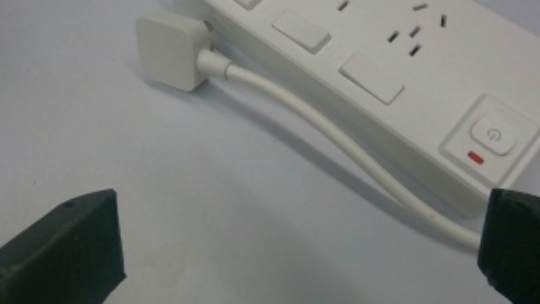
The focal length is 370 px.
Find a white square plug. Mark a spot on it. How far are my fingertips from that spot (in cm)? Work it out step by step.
Where the fingertips would meet: pixel (293, 199), depth ≈ 11.2 cm
White square plug: pixel (168, 50), depth ≈ 19.0 cm
Ahead = object depth - fingertip depth = 19.0 - 11.2 = 7.8 cm
Right of the fingertips ≈ -5.8 cm
Down from the fingertips ≈ -7.2 cm
Distance = √(ahead² + right² + down²) = √(7.8² + (-5.8)² + (-7.2)²) = 12.1 cm
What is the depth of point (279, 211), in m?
0.18
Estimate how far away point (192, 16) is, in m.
0.23
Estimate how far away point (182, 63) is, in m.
0.19
